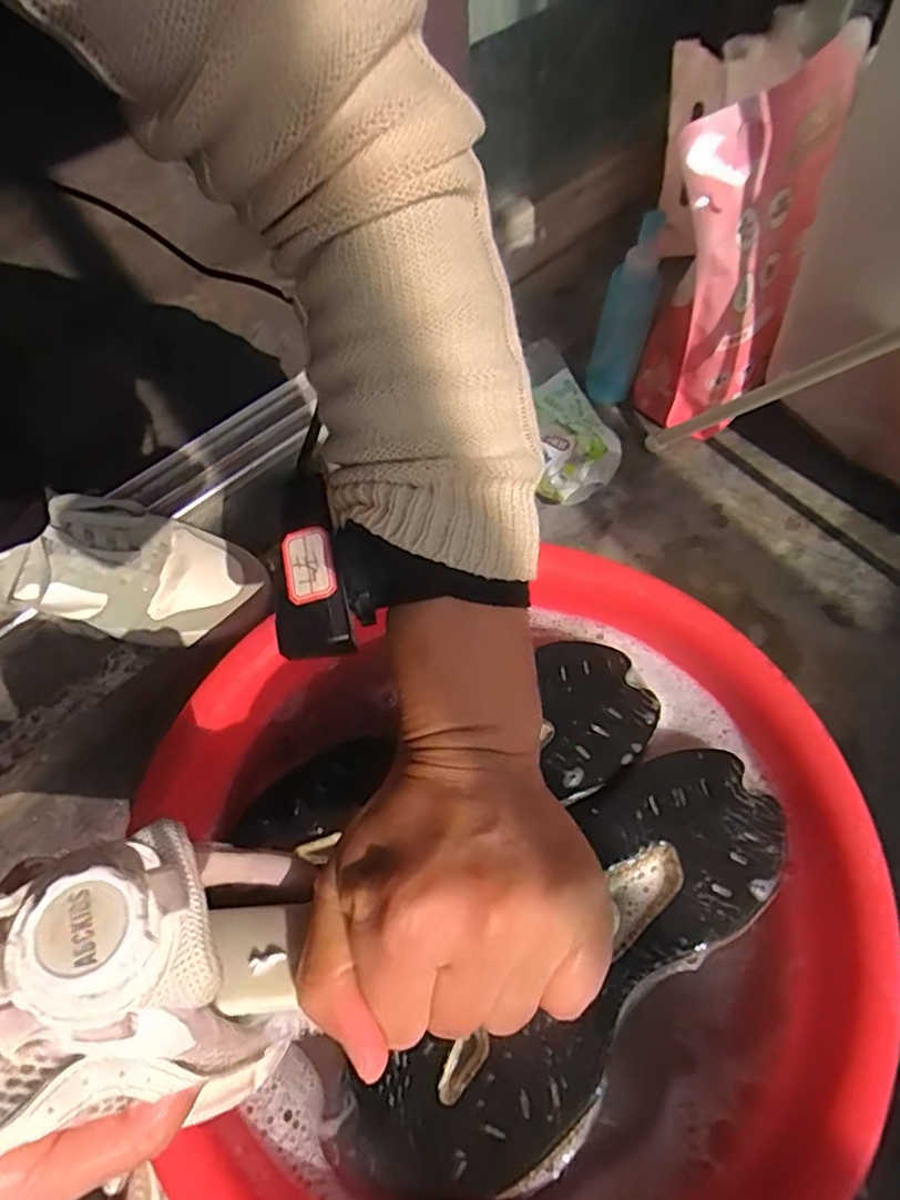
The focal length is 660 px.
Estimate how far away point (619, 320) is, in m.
0.548
